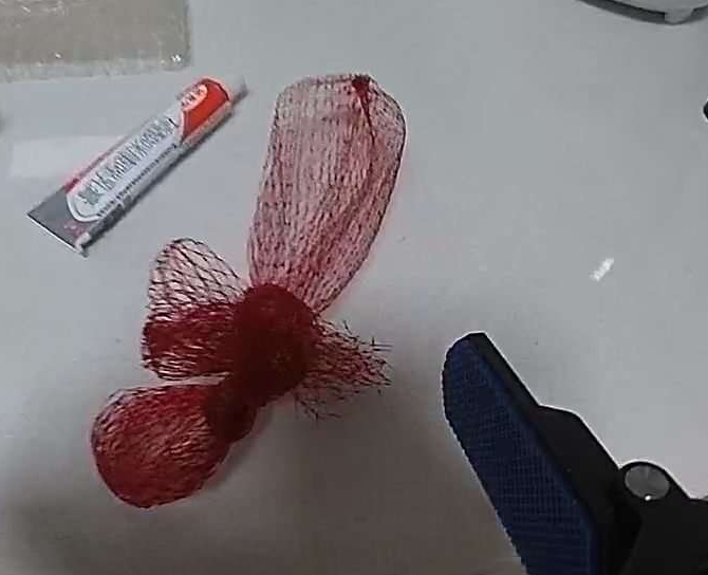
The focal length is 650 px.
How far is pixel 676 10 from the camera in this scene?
0.377m

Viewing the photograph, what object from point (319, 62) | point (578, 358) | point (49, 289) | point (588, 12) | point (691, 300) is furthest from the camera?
point (588, 12)

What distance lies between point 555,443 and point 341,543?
0.115m

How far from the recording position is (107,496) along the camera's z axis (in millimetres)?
180

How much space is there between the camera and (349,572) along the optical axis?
0.183m

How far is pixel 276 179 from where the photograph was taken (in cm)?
25.7

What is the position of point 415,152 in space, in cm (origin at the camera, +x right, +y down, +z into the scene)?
(2.8, -5.7, 28.0)

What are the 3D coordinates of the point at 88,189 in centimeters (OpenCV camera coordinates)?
(-9.9, -3.6, 22.8)

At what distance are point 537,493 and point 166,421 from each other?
122 mm

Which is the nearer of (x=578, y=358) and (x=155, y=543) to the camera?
(x=155, y=543)

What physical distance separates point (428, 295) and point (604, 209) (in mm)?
103

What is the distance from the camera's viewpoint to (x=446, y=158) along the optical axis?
28.2 cm

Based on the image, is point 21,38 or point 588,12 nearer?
point 21,38

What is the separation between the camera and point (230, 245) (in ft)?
0.779

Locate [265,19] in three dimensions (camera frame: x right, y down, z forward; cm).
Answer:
(-4.3, -13.9, 31.6)

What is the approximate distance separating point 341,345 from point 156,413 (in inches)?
2.70

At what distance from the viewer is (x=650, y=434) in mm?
225

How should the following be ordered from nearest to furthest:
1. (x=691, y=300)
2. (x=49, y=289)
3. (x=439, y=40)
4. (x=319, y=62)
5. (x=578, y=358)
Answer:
(x=49, y=289)
(x=578, y=358)
(x=691, y=300)
(x=319, y=62)
(x=439, y=40)

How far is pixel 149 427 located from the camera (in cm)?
18.0

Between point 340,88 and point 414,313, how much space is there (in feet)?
0.385

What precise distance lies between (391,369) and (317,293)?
0.125 feet

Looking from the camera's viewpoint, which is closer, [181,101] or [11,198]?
[11,198]

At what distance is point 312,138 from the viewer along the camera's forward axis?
0.271 meters
